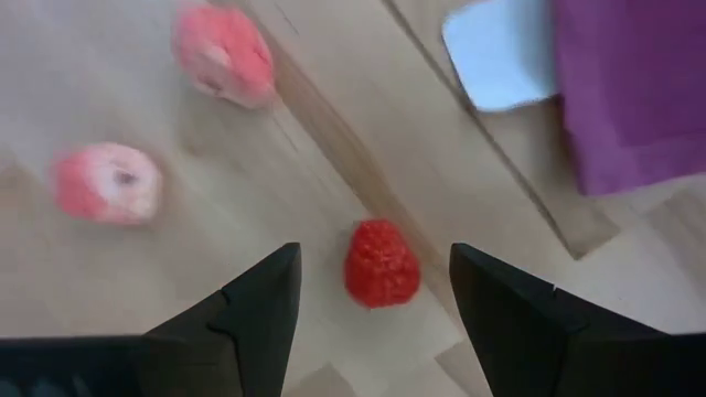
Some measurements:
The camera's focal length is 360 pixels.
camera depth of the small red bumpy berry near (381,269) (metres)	0.103
